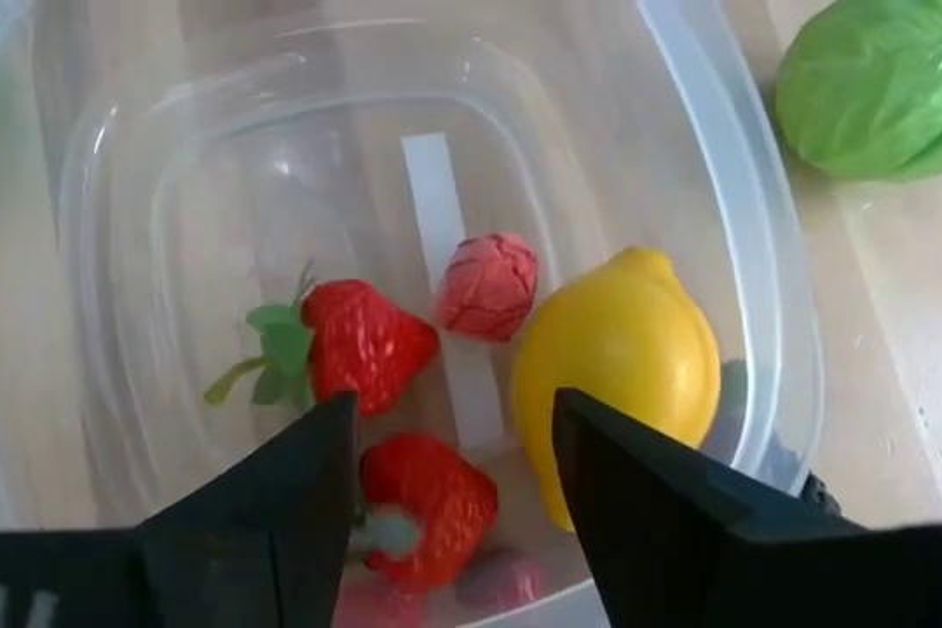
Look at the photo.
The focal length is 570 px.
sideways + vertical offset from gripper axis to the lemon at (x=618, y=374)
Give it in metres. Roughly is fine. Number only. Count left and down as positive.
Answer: (-0.03, -0.01)
